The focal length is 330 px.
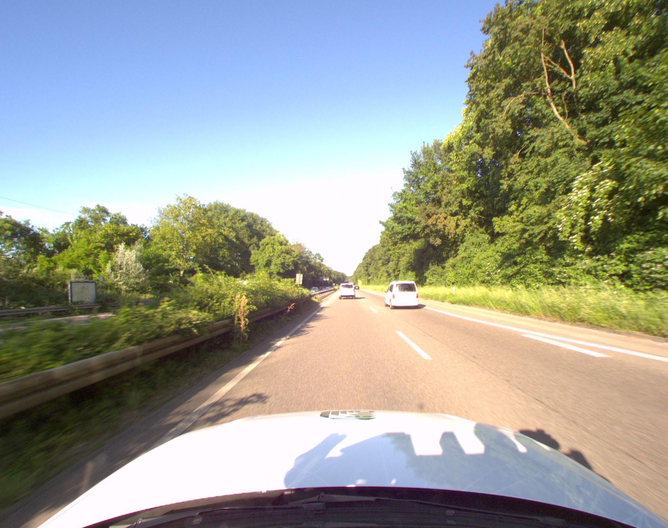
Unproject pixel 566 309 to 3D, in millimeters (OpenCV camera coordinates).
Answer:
(8817, 1694, 12272)

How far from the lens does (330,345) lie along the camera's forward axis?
818cm

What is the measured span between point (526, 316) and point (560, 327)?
4.07 metres

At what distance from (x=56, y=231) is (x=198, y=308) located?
56875mm

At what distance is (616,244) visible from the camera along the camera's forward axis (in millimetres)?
13393

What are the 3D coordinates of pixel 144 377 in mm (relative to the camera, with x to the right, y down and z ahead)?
(-2825, 1689, 4989)

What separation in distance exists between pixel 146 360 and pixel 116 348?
716mm

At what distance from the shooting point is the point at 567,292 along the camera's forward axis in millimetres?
14252

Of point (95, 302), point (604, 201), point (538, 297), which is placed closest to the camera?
point (604, 201)

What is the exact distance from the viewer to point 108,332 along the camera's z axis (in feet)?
14.4

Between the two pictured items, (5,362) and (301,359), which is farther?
(301,359)

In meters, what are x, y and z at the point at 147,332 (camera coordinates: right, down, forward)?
(-2.67, 0.97, 4.82)

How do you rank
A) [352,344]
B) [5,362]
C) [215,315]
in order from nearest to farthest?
[5,362] < [215,315] < [352,344]

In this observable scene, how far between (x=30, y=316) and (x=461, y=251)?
3233 centimetres

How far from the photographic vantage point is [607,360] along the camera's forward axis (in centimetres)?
617

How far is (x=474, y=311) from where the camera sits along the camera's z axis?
684 inches

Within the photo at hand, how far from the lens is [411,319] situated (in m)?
13.9

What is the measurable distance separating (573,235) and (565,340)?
8.70m

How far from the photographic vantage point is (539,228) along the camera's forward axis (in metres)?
17.2

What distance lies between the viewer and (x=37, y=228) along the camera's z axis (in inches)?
1893

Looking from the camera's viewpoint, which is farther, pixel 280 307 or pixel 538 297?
pixel 538 297

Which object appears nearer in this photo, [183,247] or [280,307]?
[280,307]

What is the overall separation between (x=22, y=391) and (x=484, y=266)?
28280 millimetres
